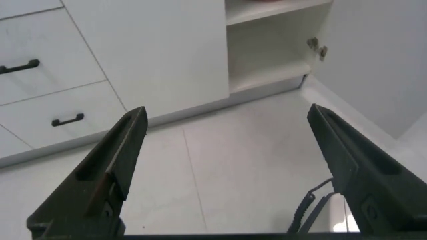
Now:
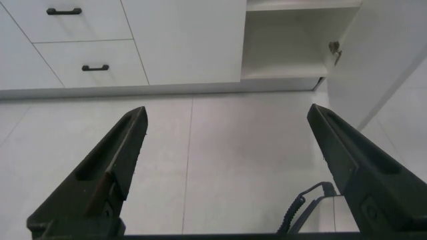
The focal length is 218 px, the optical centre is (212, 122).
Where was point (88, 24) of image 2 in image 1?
[49, 74]
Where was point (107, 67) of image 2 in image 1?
[81, 115]
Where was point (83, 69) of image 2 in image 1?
[53, 124]
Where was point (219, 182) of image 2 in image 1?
[239, 210]
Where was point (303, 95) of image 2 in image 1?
[291, 95]
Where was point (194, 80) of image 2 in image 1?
[181, 106]
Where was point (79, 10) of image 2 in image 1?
[36, 61]
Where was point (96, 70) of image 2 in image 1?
[69, 122]
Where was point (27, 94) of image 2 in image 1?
out of view
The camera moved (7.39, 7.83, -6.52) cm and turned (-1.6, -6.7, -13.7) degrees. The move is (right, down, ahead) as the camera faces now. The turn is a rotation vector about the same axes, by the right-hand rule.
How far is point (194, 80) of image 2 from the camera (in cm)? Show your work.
Match in image 1: (181, 106)
Lens distortion: small
With the camera's turn undone = (181, 106) rotated by (1.6, 6.7, 13.7) degrees = (212, 96)
Disparity in x = 212 - 194 = 18 px
Pixels from centre = 212 - 212 = 0 px
Depth = (focal length * move right - pixels from centre * move ahead) / disparity = (218 * 7.39 - 0 * (-6.52)) / 18 = (1611.02 - 0) / 18 = 1611.02 / 18 = 89.5 cm
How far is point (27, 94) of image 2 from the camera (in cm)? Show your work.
Match in image 1: out of view, so can't triangulate
Depth by eye ≈ 101.8 cm
